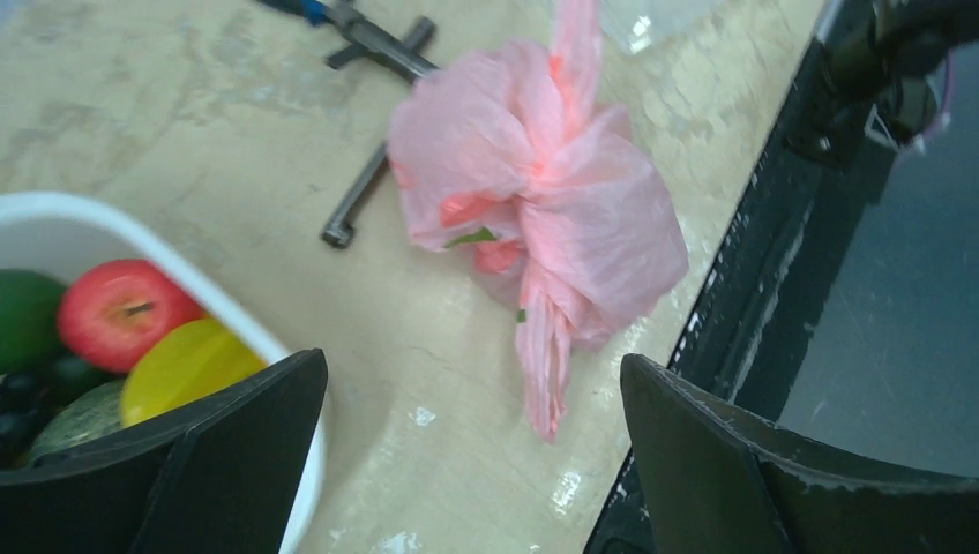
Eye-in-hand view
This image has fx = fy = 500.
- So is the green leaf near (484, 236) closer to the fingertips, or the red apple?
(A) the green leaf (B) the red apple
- (A) the green leaf
